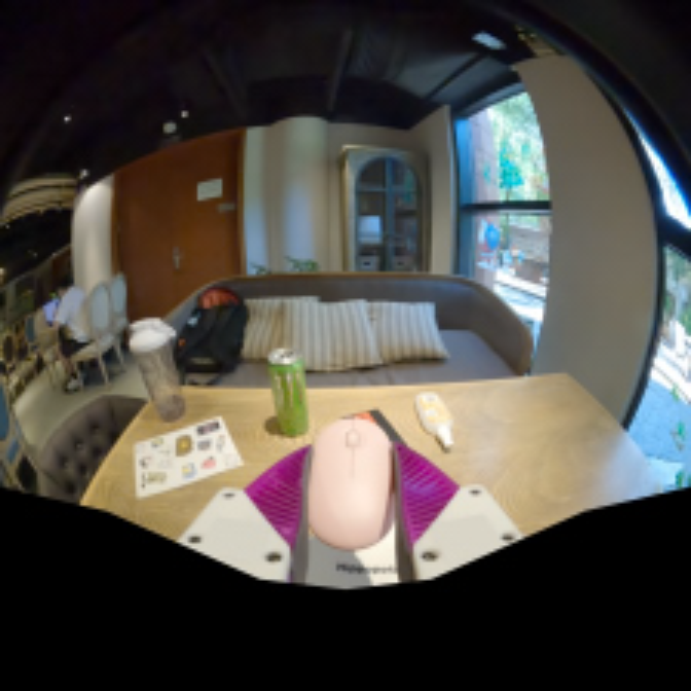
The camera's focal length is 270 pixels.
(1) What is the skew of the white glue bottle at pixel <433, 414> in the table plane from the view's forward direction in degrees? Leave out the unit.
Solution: 10
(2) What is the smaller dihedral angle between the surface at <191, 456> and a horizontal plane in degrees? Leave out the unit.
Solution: 1
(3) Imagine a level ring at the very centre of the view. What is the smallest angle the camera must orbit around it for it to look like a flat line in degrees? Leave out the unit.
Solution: 24
